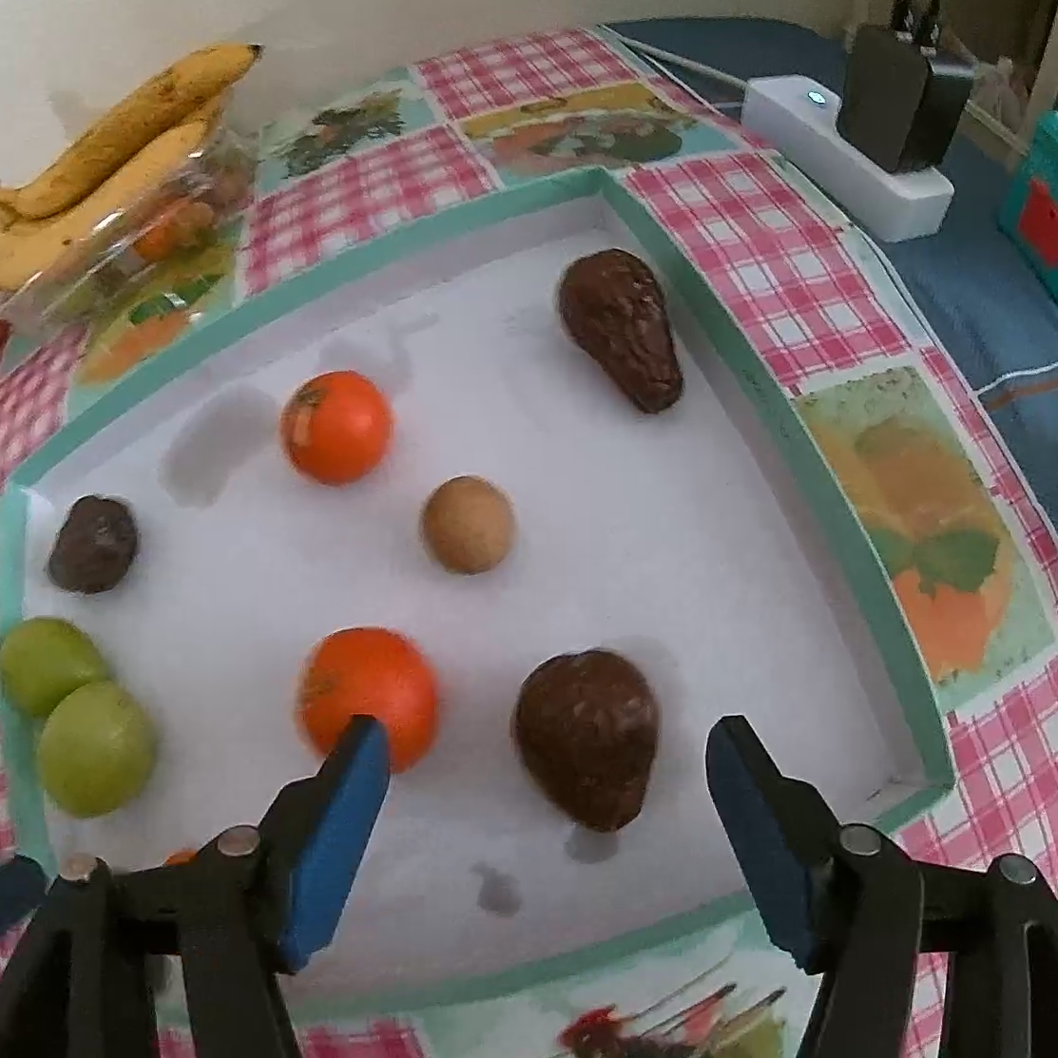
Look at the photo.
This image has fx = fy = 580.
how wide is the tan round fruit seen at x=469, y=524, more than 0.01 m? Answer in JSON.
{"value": true}
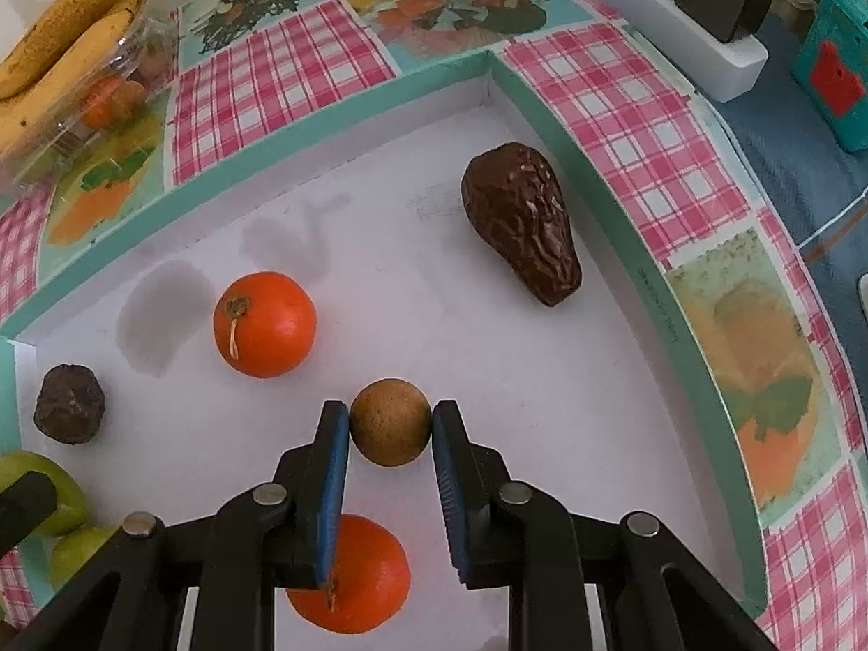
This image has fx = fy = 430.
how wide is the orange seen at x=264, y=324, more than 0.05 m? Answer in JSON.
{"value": false}
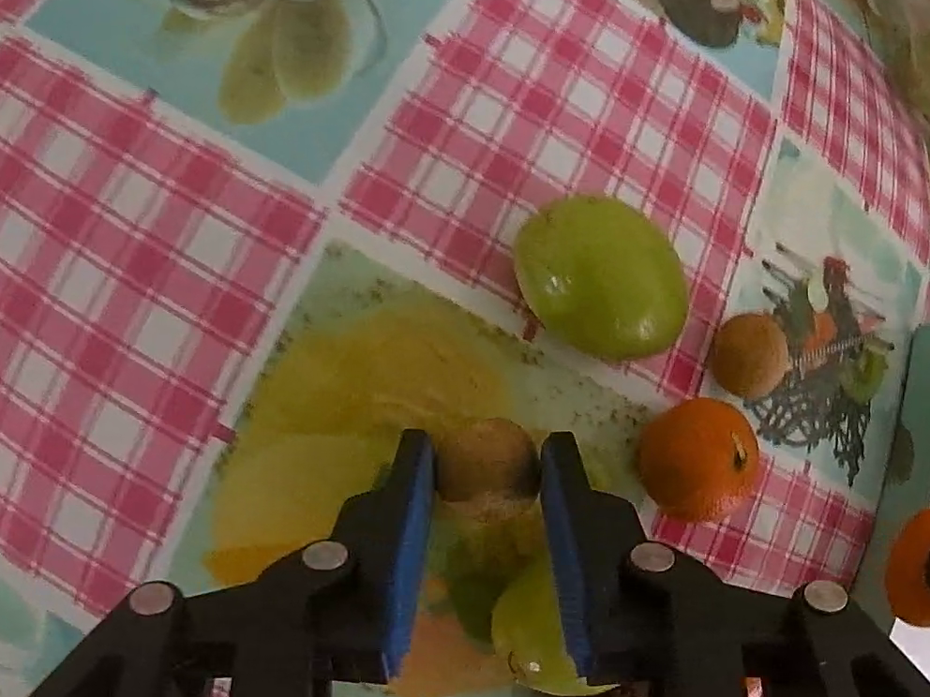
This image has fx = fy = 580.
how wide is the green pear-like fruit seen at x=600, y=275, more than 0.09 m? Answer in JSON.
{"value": false}
